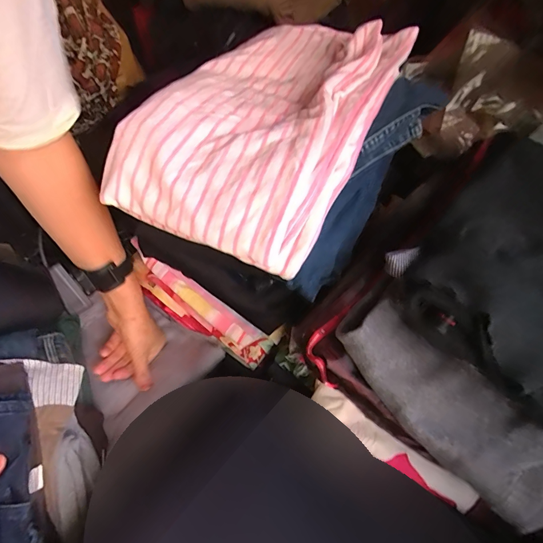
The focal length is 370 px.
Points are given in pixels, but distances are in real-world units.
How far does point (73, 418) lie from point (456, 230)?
519 millimetres

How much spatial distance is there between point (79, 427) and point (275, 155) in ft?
1.42

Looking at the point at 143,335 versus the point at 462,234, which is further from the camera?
the point at 143,335

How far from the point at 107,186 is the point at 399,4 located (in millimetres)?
915

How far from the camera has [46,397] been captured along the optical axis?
476 millimetres

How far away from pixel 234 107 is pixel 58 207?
22.5 cm

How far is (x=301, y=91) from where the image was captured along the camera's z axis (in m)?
0.45

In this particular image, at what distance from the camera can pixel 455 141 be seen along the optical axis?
0.66 m

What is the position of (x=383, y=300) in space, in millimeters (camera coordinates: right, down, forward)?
(112, 29, 368)

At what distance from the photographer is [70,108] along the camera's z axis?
1.252ft

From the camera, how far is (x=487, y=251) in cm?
35.8

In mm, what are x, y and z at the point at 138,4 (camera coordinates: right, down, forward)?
(-527, -1054, 1449)

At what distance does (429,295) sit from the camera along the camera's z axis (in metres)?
0.33

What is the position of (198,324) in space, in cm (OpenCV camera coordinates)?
(-11.2, 8.0, 55.9)

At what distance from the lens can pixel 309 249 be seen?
0.36 m

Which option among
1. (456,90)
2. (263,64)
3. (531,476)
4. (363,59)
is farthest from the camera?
(456,90)

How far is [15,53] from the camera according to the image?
0.981 ft

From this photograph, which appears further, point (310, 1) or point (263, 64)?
point (310, 1)

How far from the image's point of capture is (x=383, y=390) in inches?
13.70

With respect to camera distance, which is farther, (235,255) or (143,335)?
(143,335)

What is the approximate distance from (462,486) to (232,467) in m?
0.26

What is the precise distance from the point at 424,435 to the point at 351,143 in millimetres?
297

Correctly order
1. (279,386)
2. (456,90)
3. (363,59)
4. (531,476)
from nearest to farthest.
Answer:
(531,476)
(363,59)
(279,386)
(456,90)
